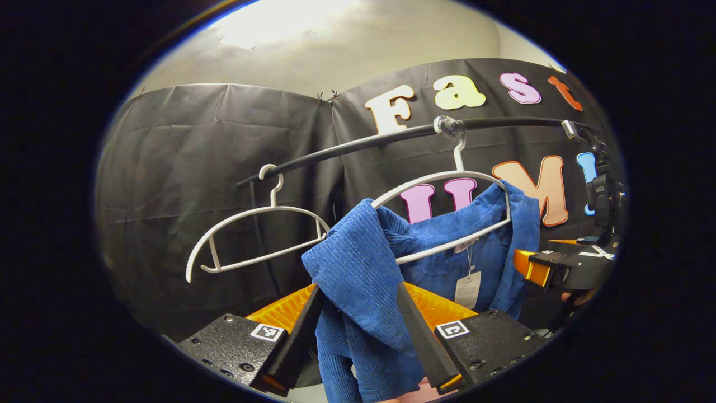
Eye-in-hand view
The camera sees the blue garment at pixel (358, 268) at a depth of 12 centimeters.
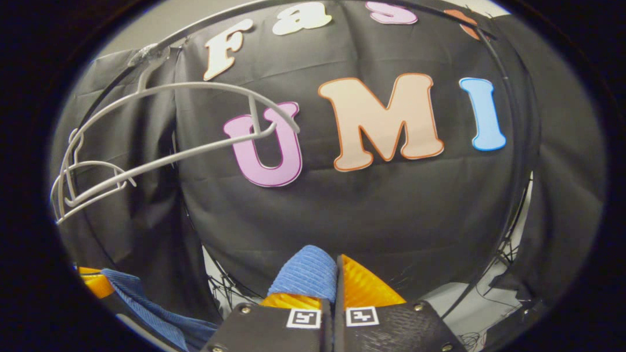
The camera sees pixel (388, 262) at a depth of 59 centimeters.
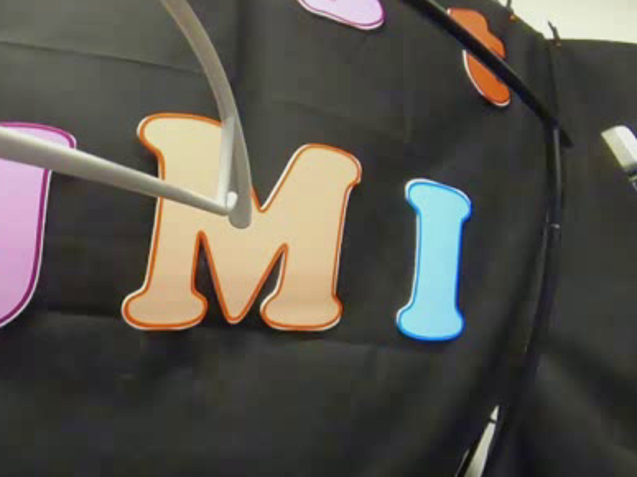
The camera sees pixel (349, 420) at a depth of 73 centimeters.
